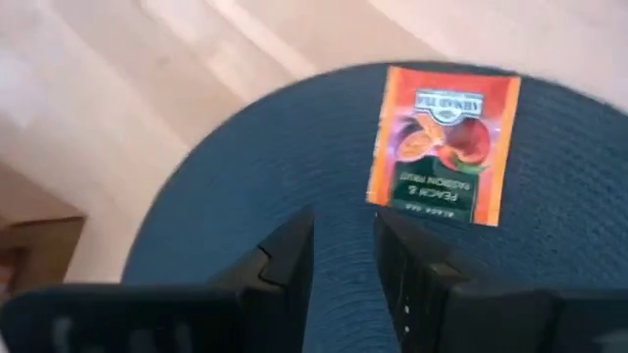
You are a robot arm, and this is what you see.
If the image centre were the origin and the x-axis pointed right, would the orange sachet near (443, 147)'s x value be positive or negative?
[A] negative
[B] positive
B
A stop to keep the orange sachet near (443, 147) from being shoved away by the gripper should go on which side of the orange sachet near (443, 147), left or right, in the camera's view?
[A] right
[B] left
A
